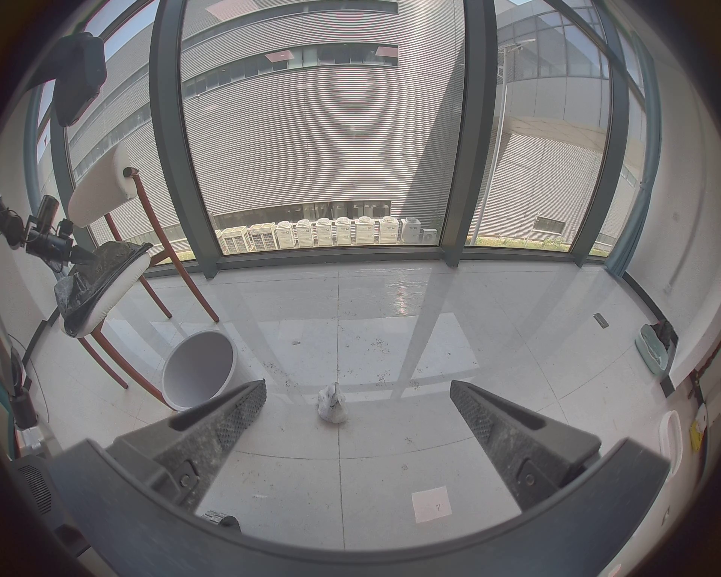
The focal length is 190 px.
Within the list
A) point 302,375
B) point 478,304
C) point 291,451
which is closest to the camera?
point 291,451

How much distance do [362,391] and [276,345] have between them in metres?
0.39

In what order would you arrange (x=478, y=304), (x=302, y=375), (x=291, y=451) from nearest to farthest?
(x=291, y=451), (x=302, y=375), (x=478, y=304)

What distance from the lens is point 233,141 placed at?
71.8cm

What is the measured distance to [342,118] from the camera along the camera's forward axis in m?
0.73

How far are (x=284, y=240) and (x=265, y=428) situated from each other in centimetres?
98.6

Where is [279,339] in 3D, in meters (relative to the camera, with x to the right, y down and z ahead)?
(-0.340, 0.214, 0.776)

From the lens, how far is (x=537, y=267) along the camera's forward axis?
3.967ft

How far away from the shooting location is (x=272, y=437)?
1.610 feet

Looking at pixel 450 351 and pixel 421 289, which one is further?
pixel 421 289

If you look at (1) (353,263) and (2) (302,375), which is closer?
(2) (302,375)

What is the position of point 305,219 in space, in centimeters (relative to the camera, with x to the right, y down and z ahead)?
(-31.3, -39.7, 106.3)

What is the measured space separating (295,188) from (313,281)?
51.5 cm

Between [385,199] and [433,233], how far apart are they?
15.28 inches

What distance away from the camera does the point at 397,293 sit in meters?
1.00

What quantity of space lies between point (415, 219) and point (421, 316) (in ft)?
1.95

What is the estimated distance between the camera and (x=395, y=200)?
3.348 ft

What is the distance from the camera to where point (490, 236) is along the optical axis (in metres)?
1.18

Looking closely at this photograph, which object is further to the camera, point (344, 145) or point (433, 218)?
point (433, 218)

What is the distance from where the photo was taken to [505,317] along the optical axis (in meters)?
0.86

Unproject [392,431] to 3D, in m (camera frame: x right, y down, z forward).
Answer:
(0.102, 0.444, 0.524)

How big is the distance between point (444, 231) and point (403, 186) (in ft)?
1.28

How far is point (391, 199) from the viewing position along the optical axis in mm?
1019
